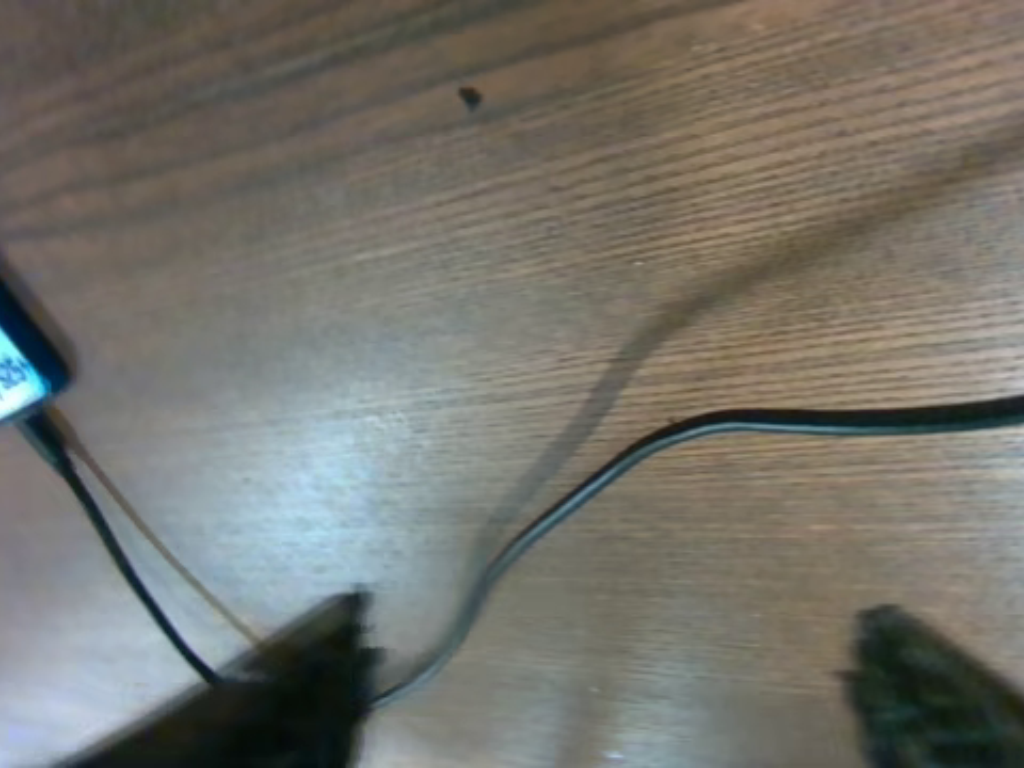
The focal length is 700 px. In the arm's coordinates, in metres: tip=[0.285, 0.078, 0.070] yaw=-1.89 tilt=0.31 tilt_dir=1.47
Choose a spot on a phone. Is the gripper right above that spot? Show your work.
Phone: at (5, 372)
Going straight down, the gripper lands at: (721, 376)
Gap right in the image ≈ -0.249 m
Gap up in the image ≈ -0.036 m
Image right, in the arm's axes = (cos(yaw), sin(yaw)) = (cos(-1.89), sin(-1.89)) = (-0.314, -0.949)
Image up, in the arm's axes = (-sin(yaw), cos(yaw)) = (0.949, -0.314)
Move = gap right × image right + gap up × image up = -0.249 × (-0.314, -0.949) + (-0.036) × (0.949, -0.314) = (0.044, 0.248) m
Goal = tip + move = (0.285, 0.078) + (0.044, 0.248) = (0.329, 0.326) m
Length of the move = √(0.044² + 0.248²) = 0.252 m
Lined up (within 0.02 m)? 0.252 ≥ 0.02, so no
